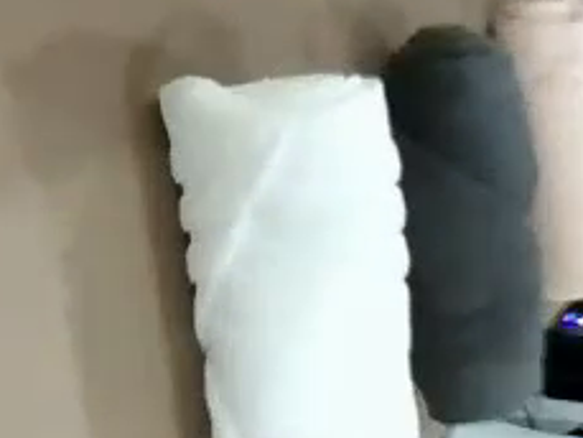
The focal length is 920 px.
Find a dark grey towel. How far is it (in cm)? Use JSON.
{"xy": [459, 113], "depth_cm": 44.0}
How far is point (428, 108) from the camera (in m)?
0.445
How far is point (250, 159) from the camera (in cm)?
30.9
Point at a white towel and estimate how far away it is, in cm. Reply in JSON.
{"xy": [283, 164], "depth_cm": 30.6}
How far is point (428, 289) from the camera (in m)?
0.469
